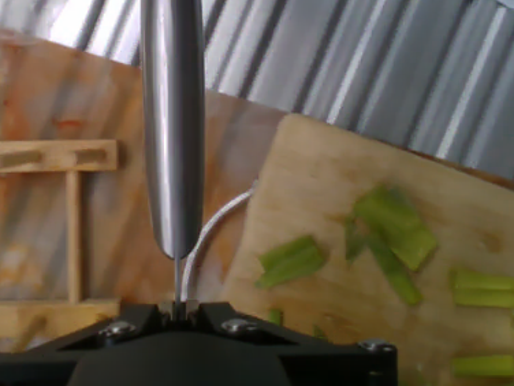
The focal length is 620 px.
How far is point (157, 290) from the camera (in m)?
0.435
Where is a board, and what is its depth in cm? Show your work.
Pixel: (506, 236)
Edges: (399, 349), (467, 175)
Apparent span = sqrt((467 - 399)^2 + (349 - 175)^2) = 187 px
Actual span ≈ 12.5 cm
Depth = focal length * actual span / apparent span = 620 * 12.5 / 187 = 41.4 cm
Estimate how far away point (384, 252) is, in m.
0.411
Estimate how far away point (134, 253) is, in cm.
43.4
